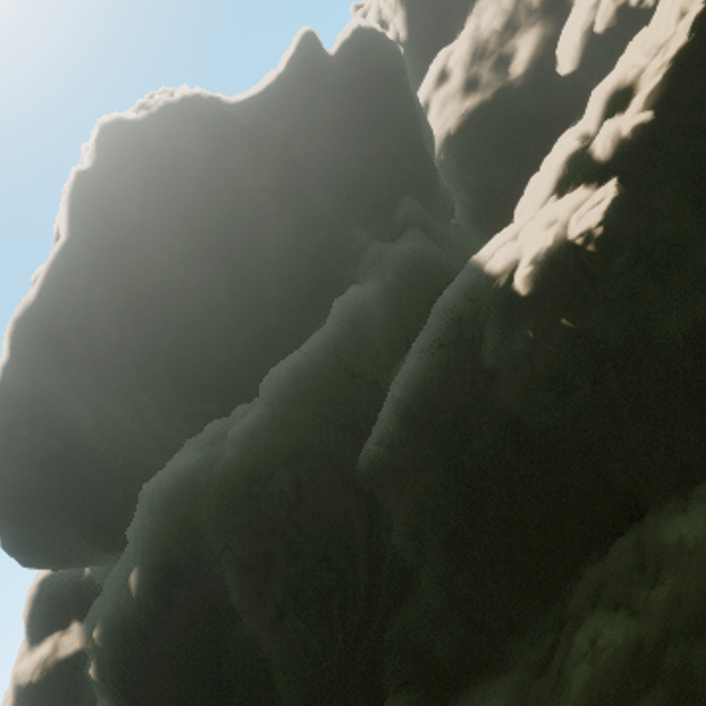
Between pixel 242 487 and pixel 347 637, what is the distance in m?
7.10

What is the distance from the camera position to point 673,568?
15052 mm

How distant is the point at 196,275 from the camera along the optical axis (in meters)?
43.1

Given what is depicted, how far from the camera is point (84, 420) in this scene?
48.2 m

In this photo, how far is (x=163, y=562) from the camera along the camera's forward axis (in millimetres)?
25578

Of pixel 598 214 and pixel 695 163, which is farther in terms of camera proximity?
pixel 695 163

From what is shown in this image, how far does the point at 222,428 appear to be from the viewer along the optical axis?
1214 inches

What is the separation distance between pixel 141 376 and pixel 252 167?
16448 millimetres

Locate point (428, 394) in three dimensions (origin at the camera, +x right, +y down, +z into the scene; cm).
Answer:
(277, 149, 2247)

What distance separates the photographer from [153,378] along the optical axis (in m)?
41.4

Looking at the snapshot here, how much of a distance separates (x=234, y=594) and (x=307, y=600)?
2746 millimetres

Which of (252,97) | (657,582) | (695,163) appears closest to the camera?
(657,582)

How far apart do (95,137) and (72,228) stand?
6334mm

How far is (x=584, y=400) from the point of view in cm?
1996

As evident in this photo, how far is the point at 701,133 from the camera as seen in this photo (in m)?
20.0

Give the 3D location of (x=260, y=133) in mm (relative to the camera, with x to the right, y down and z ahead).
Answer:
(-6350, -15637, 46598)

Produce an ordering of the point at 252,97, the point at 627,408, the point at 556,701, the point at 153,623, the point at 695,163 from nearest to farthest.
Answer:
1. the point at 556,701
2. the point at 627,408
3. the point at 695,163
4. the point at 153,623
5. the point at 252,97

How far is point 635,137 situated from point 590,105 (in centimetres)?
320

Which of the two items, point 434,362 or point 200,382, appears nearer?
point 434,362

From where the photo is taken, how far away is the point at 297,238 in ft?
148

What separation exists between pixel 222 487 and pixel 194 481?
165 cm

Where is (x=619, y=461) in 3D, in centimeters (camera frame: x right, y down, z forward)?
(838, 341, 1884)

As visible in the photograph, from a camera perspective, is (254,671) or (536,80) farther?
(536,80)
